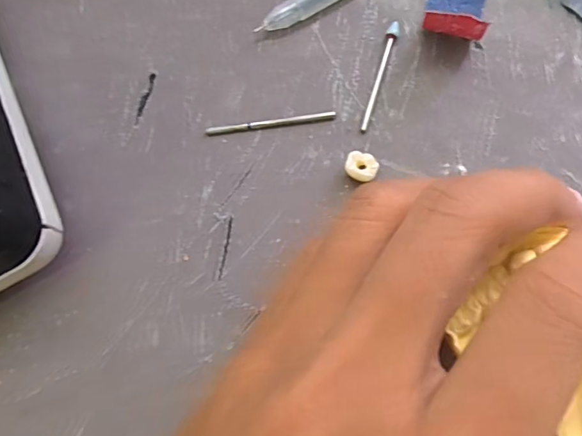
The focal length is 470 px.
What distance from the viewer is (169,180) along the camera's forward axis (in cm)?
16.2

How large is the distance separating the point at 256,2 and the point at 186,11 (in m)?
0.03

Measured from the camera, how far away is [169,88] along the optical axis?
0.17 meters

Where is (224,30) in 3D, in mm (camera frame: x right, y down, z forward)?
(-24, -69, 170)

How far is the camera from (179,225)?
15.8 centimetres

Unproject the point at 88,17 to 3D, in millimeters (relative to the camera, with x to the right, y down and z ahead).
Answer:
(-75, -76, 178)

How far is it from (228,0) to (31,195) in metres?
0.10

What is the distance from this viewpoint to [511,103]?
0.15 m

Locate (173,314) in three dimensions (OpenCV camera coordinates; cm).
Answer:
(-3.5, 2.8, 15.4)

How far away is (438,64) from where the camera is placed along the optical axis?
15.6 cm

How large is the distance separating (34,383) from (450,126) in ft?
0.49

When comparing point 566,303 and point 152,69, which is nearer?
point 566,303

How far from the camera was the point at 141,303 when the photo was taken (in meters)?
0.16

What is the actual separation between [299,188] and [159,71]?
0.221 feet

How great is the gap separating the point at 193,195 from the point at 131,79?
5.0cm

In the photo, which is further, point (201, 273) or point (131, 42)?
point (131, 42)

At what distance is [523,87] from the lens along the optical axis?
150 millimetres

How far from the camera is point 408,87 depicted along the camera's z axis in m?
0.16

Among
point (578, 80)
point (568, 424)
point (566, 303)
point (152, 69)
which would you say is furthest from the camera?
point (152, 69)

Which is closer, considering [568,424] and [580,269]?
[580,269]

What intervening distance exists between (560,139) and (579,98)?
0.02m

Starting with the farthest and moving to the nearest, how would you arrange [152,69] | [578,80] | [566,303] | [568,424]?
[152,69] → [578,80] → [568,424] → [566,303]

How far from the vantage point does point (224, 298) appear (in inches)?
5.98
